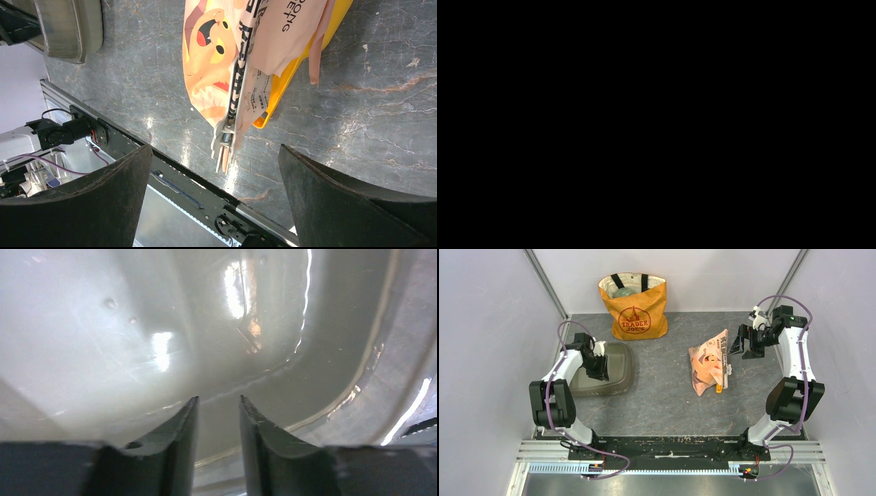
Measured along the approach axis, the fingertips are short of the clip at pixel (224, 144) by 4.6 cm.
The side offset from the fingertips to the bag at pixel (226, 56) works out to 1.2 cm to the right.
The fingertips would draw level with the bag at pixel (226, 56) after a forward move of 11.1 cm.
